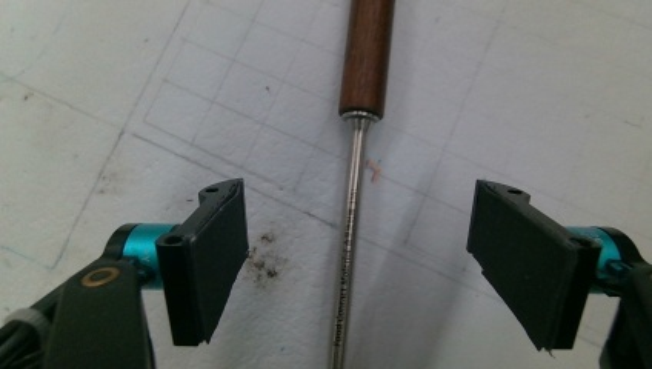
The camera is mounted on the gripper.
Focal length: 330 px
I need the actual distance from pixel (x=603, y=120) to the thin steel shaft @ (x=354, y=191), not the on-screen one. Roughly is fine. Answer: about 10 centimetres
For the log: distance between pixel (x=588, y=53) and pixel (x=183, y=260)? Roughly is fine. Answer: about 16 centimetres
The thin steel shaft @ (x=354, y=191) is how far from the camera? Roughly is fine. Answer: about 13 centimetres
